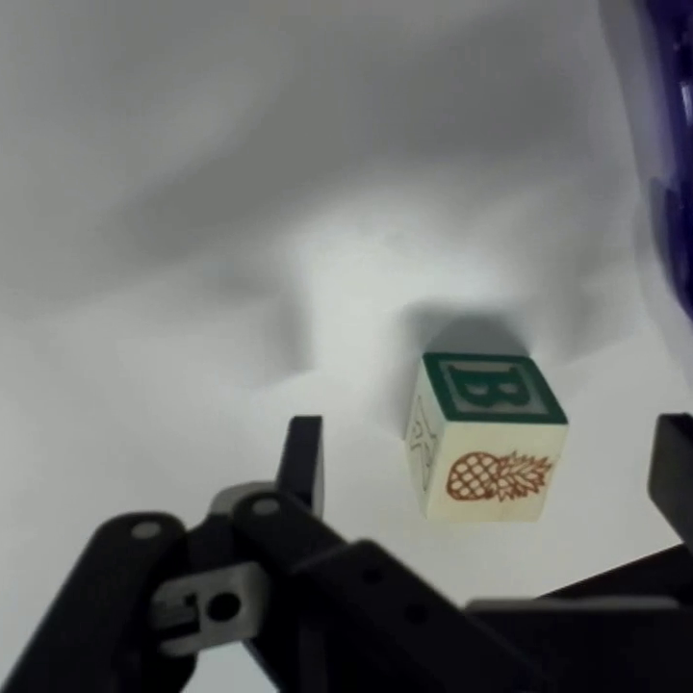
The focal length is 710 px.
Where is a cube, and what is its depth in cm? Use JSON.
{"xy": [487, 420], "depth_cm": 15.9}
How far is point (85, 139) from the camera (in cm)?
14.6
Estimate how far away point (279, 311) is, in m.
0.172
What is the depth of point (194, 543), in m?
0.117
